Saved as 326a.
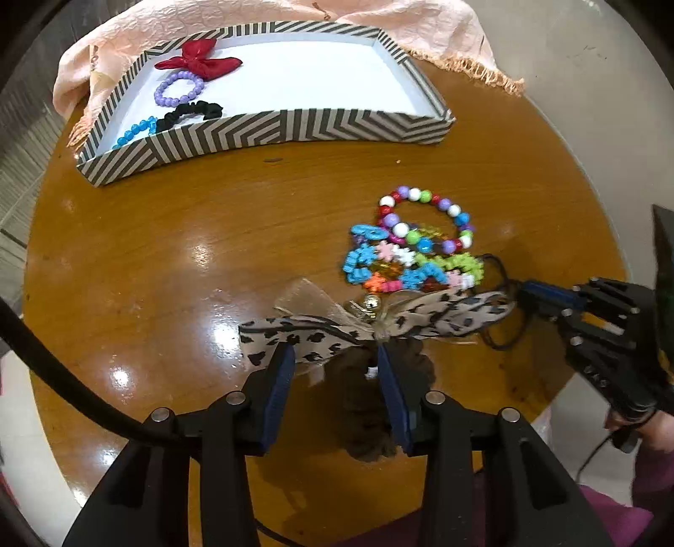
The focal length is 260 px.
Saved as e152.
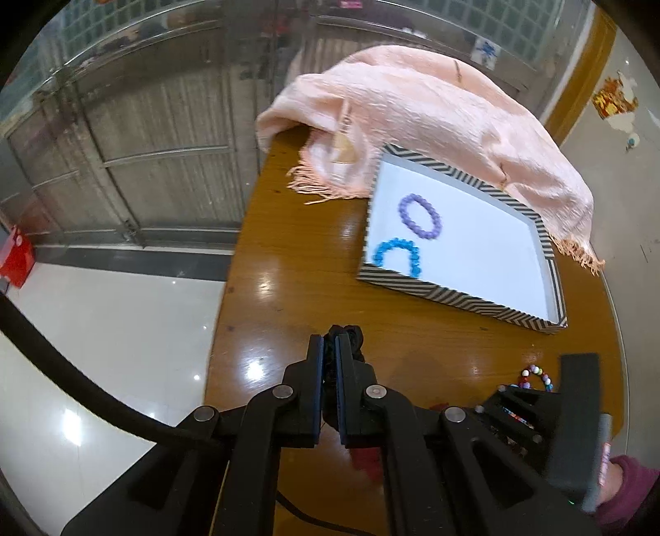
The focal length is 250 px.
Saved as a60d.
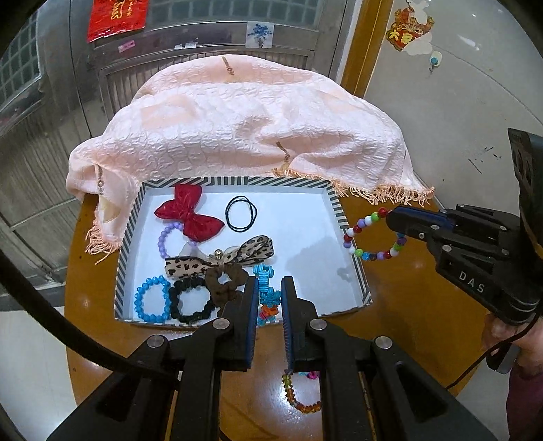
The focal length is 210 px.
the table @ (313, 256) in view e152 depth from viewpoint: 28 cm
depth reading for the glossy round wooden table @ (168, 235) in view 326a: 15 cm
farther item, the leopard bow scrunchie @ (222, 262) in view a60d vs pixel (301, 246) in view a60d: Pixel (301, 246) in view a60d
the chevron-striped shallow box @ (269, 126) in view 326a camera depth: 16 cm
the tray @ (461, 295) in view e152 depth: 24 cm
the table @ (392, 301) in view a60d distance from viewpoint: 28 cm
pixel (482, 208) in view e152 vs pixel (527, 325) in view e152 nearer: Pixel (527, 325) in view e152
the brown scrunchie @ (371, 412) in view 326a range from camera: 12 cm
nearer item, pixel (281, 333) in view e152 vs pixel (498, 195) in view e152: Pixel (281, 333) in view e152
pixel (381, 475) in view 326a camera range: 13 cm
